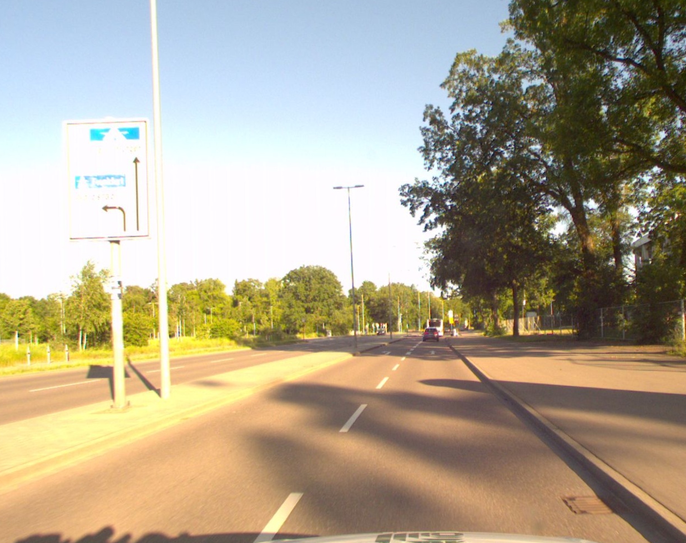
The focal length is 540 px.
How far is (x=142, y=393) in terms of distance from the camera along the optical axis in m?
12.8

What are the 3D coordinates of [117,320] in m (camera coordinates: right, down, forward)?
(-16.20, 3.71, 41.91)

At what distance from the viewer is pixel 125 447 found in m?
7.39

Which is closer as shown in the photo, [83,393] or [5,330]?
[83,393]

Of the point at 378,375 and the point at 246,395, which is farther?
the point at 378,375

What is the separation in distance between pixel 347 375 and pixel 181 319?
40.3 meters

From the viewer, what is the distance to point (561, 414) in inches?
318

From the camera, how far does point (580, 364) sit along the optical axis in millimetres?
16350

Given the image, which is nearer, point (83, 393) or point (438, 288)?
point (83, 393)

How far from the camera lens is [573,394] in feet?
32.4

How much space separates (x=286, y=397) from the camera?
12292 millimetres

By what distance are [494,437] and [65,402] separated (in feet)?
32.6

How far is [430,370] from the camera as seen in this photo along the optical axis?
18.6m

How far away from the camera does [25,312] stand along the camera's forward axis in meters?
62.2

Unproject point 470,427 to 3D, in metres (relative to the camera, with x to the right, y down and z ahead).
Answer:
(2.00, 2.37, 7.96)

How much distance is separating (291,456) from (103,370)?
1931 centimetres

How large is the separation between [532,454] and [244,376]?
11832 mm

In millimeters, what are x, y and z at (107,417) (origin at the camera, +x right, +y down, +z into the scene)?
(-3803, 2394, 9263)

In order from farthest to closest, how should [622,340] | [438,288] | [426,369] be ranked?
[438,288] > [622,340] > [426,369]

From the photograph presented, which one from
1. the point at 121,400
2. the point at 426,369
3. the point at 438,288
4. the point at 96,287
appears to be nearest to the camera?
the point at 121,400

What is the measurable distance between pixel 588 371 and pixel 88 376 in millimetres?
16852

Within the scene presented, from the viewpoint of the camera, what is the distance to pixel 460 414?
926 centimetres

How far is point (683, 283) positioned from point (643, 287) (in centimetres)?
293
